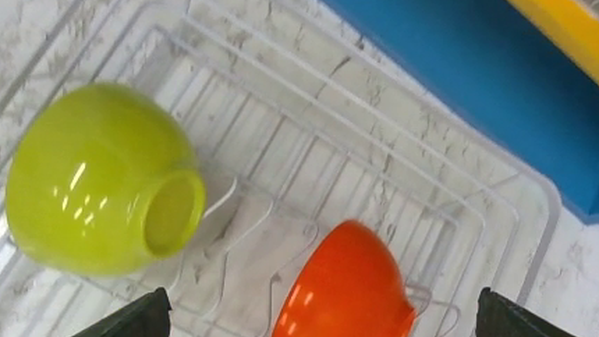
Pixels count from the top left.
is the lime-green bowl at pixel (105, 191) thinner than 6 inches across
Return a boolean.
True

